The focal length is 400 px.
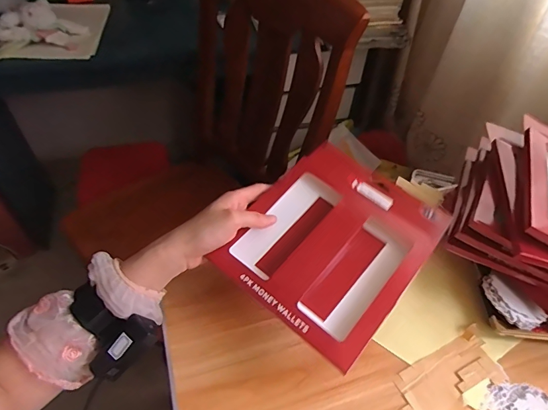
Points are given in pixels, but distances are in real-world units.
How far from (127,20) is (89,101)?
0.25 m

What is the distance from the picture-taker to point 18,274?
4.441ft

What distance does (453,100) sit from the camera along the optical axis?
1.12 m

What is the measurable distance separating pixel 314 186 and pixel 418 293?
8.44 inches

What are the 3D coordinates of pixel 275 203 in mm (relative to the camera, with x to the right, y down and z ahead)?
(2, -2, 483)

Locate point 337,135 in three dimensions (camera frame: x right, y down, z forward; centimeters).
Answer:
(21.2, -22.9, 132.1)

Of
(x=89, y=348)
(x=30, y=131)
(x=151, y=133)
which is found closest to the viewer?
(x=89, y=348)

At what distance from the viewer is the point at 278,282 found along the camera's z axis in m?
0.43

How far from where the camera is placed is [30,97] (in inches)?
39.27

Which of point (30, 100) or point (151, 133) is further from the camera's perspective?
point (151, 133)

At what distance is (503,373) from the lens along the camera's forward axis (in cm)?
46.1

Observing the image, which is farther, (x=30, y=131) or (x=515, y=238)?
(x=30, y=131)

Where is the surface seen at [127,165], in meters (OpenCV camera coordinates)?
(-0.471, -0.127, 1.282)

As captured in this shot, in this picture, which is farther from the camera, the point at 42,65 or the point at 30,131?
the point at 30,131

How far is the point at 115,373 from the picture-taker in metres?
0.41

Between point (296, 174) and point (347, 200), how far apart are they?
0.242 ft

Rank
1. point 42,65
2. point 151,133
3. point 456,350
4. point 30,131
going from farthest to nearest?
point 151,133, point 30,131, point 42,65, point 456,350

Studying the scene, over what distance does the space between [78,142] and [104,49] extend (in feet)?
1.50

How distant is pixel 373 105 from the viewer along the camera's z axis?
144.1 centimetres

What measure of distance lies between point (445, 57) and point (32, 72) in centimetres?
103.9

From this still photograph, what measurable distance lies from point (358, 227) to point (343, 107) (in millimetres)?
932

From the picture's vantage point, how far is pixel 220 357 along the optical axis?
457mm

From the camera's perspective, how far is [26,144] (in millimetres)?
1256
